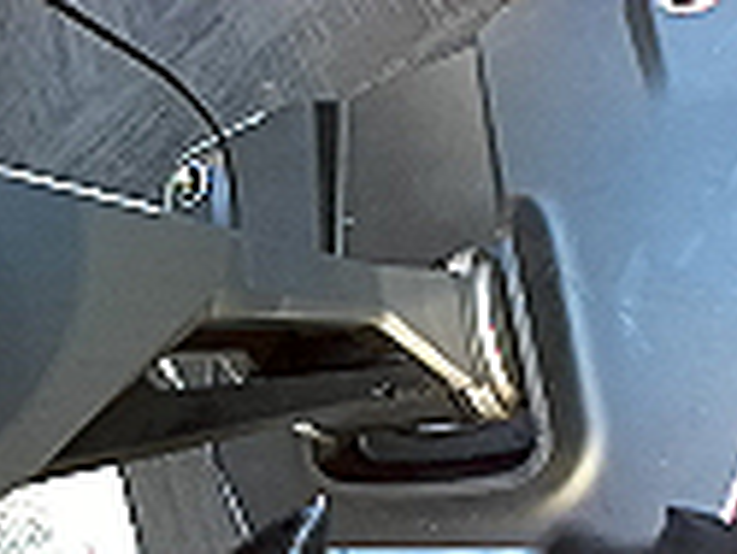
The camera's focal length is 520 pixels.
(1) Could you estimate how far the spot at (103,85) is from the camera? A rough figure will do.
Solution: 118 cm
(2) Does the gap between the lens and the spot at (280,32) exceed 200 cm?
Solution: No
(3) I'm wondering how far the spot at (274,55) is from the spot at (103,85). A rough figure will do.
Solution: 47 cm
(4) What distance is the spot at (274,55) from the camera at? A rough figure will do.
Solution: 97 cm
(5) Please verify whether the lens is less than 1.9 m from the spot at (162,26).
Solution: Yes
